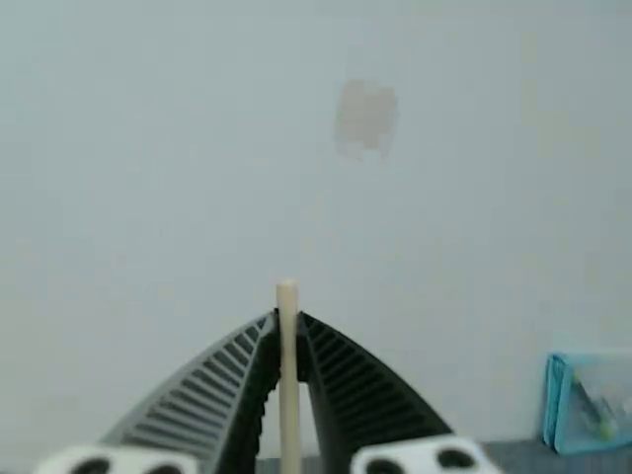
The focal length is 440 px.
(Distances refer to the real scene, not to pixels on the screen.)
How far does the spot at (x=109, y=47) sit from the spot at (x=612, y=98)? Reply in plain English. ~44.8 centimetres
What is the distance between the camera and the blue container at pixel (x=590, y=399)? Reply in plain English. Roughly 50.3 centimetres.
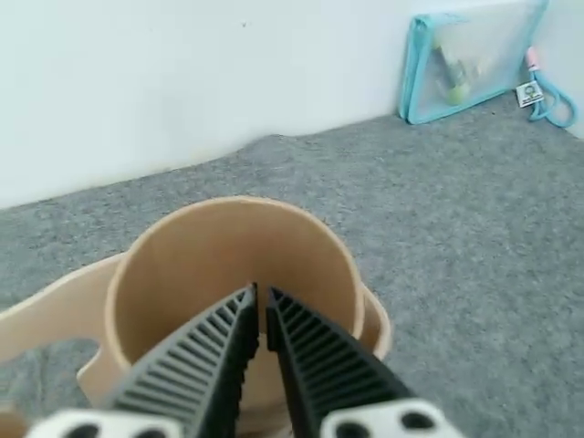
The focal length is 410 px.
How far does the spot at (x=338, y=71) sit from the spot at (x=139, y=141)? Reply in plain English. ~22.8 centimetres
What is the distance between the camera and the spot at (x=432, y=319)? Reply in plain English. Roughly 32.2 centimetres.
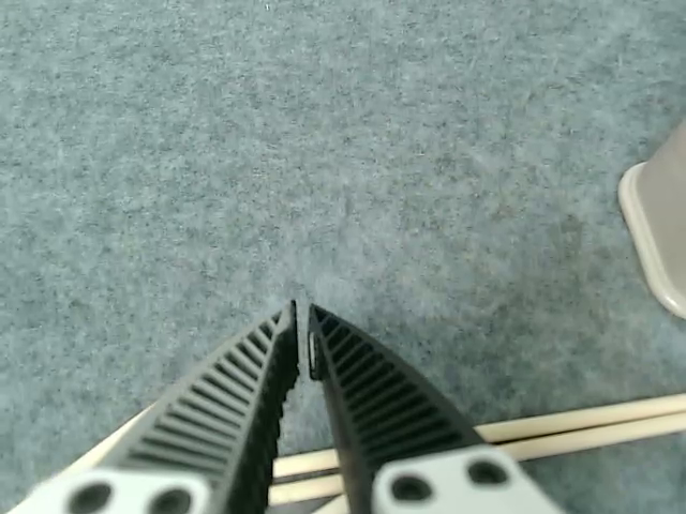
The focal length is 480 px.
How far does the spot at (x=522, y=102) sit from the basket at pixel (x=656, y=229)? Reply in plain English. ~8.2 centimetres
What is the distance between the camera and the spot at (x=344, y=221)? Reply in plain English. Roughly 20.3 centimetres.
